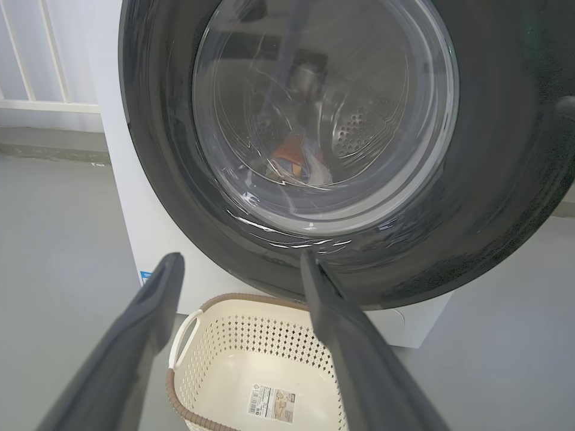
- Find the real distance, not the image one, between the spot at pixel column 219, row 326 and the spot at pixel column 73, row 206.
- Approximately 72.0 cm
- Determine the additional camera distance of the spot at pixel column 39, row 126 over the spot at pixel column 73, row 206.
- Approximately 23.3 cm
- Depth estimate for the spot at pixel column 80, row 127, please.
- Approximately 110.4 cm
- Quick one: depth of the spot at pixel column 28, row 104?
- Approximately 100.0 cm
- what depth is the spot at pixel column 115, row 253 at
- Approximately 71.4 cm
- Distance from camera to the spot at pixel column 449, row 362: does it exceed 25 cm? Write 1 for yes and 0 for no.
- 1
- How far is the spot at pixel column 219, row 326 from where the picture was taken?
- Approximately 50.5 cm
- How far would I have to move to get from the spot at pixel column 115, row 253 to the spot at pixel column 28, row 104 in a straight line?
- Approximately 84.4 cm
